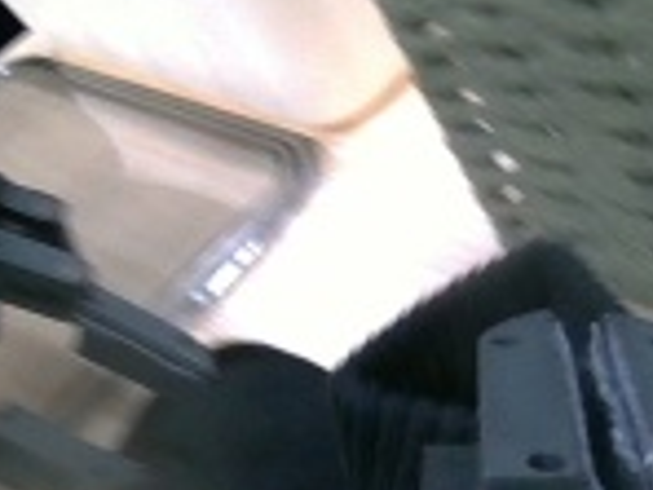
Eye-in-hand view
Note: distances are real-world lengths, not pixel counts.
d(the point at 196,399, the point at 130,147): 18.3 cm
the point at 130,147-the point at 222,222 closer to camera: the point at 222,222
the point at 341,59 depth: 33.6 cm
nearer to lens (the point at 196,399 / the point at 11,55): the point at 196,399
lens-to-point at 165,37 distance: 38.6 cm
